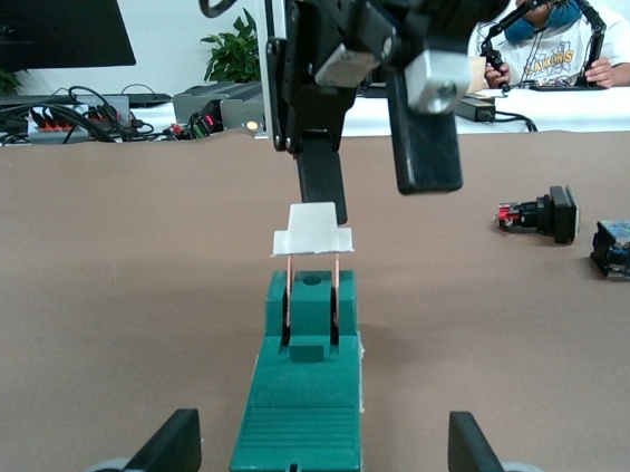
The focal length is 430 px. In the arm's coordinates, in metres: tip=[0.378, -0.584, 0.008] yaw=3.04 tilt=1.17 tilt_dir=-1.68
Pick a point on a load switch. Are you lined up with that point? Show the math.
Load switch: pixel (304, 414)
Going straight down, the gripper lands at: (324, 436)
Error right in the image: about -0.006 m
Error up in the image: about -0.001 m
Image right, in the arm's axes = (cos(yaw), sin(yaw)) = (cos(3.04), sin(3.04)) = (-0.995, 0.101)
Image up, in the arm's axes = (-sin(yaw), cos(yaw)) = (-0.101, -0.995)
Move = error right * image right + error up * image up = -0.006 * (-0.995, 0.101) + (-0.001) * (-0.101, -0.995) = (0.006, 0.000) m
Goal = tip + move = (0.378, -0.584) + (0.006, 0.000) = (0.384, -0.584) m
Length of the move = sqrt(0.006^2 + 0.000^2) = 0.006 m
Lined up (within 0.02 m)? 0.006 < 0.02, so yes
